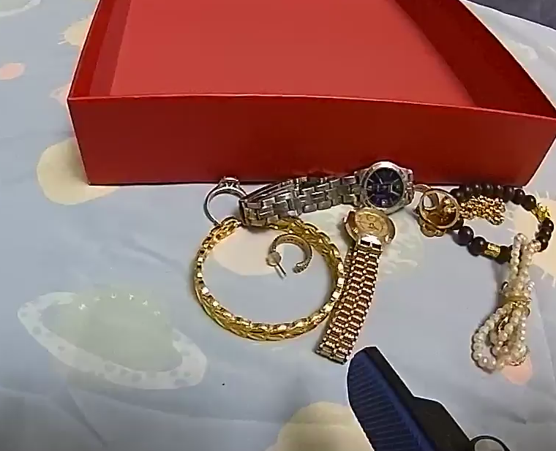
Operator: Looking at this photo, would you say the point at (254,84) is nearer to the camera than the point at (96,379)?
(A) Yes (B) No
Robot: (B)
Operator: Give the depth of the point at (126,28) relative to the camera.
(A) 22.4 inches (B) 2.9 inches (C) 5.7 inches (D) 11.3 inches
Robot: (D)
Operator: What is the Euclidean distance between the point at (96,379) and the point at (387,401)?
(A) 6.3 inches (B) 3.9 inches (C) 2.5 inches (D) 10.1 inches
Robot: (B)
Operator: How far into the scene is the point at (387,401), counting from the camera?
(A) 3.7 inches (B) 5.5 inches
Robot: (A)
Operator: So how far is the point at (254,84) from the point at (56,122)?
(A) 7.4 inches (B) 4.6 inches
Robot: (B)
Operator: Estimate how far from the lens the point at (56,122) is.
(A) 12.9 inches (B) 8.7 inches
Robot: (B)
